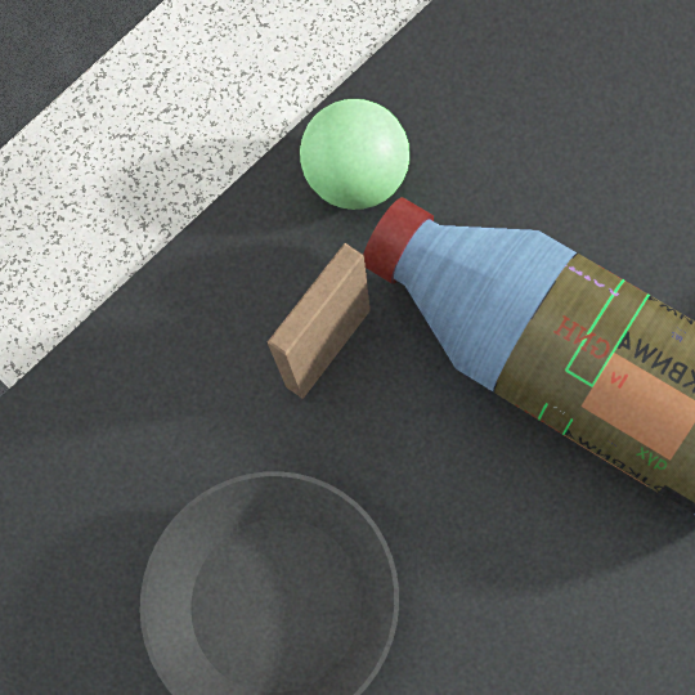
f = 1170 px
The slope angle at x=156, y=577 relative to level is 64°.
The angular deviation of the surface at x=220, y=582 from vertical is 90°.
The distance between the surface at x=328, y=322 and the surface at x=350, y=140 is 7cm.
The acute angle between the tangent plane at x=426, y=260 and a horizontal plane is 34°.
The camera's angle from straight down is 17°.
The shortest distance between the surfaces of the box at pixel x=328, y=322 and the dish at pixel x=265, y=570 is 3cm.
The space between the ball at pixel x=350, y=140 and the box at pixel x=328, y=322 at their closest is 3cm.
